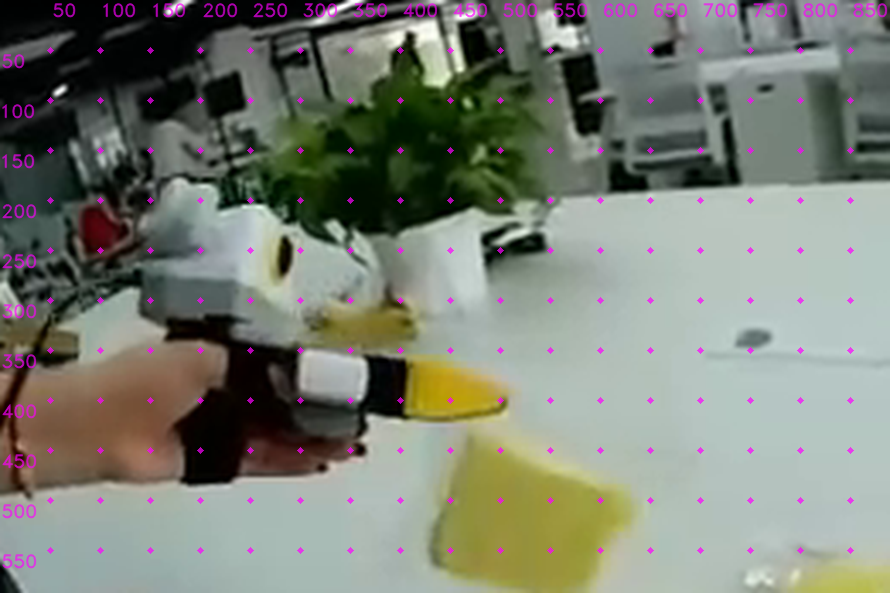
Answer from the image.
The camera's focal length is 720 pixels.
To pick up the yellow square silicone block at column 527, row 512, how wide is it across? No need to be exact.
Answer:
Best guess: 87 millimetres.
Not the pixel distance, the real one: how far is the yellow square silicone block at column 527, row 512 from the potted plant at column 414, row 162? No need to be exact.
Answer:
About 604 millimetres apart.
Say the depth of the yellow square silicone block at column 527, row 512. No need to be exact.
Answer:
334 millimetres or so.
